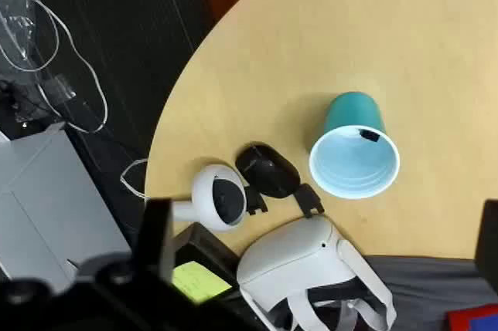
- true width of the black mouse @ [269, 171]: 2.3 inches
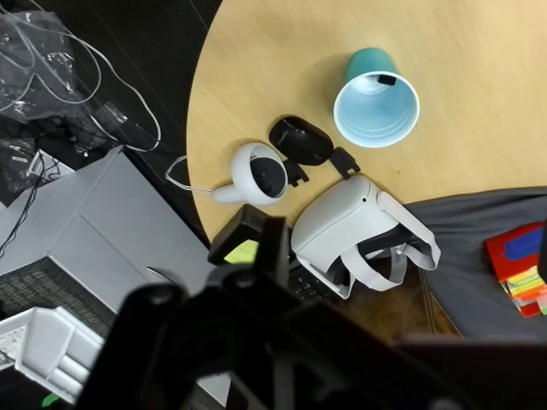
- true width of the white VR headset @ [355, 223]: 7.0 inches
